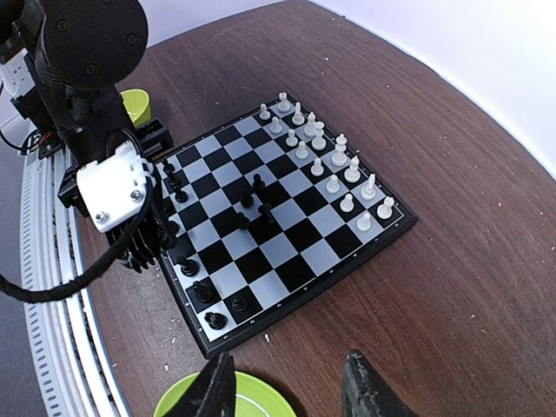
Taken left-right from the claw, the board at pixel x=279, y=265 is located 0.006 m to the left.
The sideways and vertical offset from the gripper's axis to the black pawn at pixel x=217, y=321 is 0.066 m to the left and 0.126 m down.
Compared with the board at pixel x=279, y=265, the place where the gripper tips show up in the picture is lower.
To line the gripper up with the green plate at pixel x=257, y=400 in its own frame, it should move 0.026 m to the left and 0.184 m down.
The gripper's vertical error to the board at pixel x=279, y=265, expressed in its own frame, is 0.093 m down.
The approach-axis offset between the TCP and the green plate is 0.086 m.
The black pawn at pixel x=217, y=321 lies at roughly 0.272 m from the camera.
